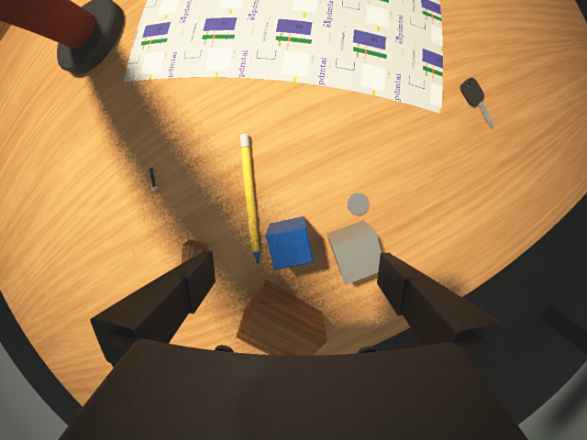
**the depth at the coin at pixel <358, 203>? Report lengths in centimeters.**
Roughly 20.7 centimeters.

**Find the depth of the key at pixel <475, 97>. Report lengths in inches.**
It's about 7.2 inches away.

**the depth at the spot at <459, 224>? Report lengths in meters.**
Maybe 0.213 meters.

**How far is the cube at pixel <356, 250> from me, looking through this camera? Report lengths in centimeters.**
18.2 centimeters.

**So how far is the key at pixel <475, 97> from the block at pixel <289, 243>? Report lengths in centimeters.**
The distance is about 22.3 centimeters.

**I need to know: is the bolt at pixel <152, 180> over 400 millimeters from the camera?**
no

